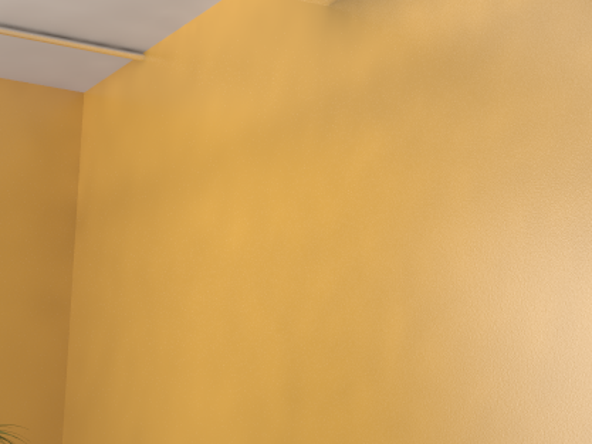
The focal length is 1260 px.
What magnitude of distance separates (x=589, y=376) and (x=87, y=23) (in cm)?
446

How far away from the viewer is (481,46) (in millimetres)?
5287

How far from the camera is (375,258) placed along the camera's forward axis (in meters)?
5.72

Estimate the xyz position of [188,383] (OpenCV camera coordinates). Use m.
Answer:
(-0.61, 0.93, 7.19)

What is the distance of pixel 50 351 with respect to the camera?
8.90 meters

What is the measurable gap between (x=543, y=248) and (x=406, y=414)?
1.00 meters

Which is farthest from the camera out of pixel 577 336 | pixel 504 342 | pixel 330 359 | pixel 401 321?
pixel 330 359

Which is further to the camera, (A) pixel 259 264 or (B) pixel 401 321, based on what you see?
(A) pixel 259 264

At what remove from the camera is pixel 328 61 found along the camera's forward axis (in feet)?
20.7

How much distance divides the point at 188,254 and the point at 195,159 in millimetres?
567

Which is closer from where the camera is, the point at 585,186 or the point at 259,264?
the point at 585,186

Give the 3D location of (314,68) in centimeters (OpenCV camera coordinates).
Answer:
(8, -76, 643)

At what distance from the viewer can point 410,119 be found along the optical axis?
5.64 m

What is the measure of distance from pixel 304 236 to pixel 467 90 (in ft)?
4.28

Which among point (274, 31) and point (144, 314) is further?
point (144, 314)

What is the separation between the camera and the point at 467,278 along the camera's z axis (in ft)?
16.9

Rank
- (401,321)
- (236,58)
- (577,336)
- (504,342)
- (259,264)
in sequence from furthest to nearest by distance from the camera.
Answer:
(236,58) > (259,264) > (401,321) > (504,342) > (577,336)

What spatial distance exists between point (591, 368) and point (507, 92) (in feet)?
3.91

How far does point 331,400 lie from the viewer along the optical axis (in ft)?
19.3

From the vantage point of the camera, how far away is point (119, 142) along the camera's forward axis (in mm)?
8588

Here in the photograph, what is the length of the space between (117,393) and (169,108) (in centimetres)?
187

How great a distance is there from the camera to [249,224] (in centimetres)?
680

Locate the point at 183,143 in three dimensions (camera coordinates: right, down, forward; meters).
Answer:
(-0.68, -0.47, 7.67)
